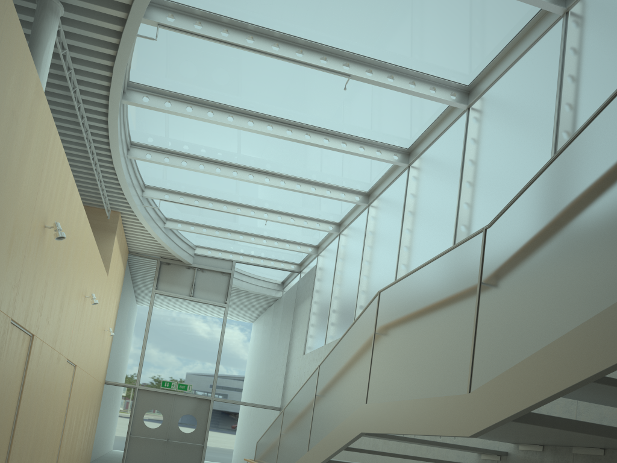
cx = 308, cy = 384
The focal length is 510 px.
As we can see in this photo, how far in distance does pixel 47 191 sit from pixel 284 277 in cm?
977

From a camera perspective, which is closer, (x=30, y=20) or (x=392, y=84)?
(x=30, y=20)

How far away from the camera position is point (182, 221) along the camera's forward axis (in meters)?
12.4

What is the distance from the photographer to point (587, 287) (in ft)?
7.22

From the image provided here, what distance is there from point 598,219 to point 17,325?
5117 mm

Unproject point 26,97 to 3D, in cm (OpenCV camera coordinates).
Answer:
(-237, -241, 430)

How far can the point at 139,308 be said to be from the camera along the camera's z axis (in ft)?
44.7

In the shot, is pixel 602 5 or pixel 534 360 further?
pixel 602 5

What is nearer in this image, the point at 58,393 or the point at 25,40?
the point at 25,40

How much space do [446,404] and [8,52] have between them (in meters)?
4.04

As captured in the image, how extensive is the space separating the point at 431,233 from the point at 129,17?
4.40 m

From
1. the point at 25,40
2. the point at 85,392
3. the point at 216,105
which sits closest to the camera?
the point at 25,40

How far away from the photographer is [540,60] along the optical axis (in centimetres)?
545

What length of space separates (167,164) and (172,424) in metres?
6.90

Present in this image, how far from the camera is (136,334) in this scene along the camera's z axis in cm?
1356

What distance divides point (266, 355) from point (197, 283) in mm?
2747

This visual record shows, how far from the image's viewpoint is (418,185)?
7.95 m

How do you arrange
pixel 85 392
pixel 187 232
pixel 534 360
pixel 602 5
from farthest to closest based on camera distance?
pixel 187 232, pixel 85 392, pixel 602 5, pixel 534 360

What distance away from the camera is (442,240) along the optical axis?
6.90 meters

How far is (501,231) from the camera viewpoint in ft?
9.44

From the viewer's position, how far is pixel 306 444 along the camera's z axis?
5909mm

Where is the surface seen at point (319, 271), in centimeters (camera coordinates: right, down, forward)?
(28, -285, 1291)

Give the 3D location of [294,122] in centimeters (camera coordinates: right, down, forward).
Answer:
(-22, -400, 781)
